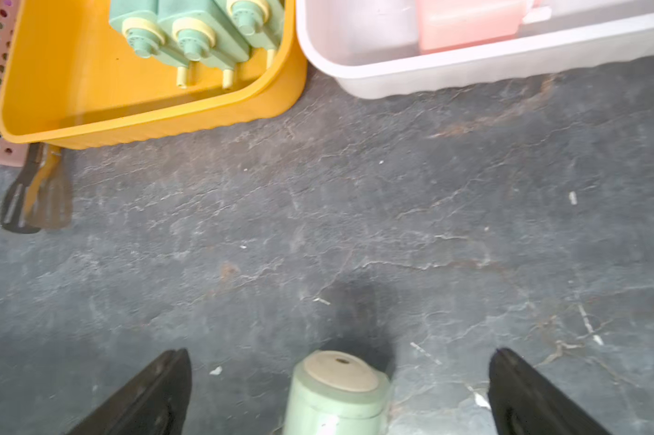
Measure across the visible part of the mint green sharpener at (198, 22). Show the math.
Physical span ≈ 5.3 cm
Edge pixels: (167, 35), (223, 13)
Apparent span = √((223 - 167)² + (35 - 13)²) = 60 px
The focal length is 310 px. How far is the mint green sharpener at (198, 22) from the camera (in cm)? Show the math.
Distance = focal length · physical span / apparent span = 310 · 5.3 / 60 = 27.4 cm
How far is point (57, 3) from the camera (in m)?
0.393
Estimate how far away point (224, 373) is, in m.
0.279
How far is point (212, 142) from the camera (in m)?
0.335
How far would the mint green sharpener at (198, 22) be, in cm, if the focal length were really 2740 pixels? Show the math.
Distance = focal length · physical span / apparent span = 2740 · 5.3 / 60 = 242.0 cm
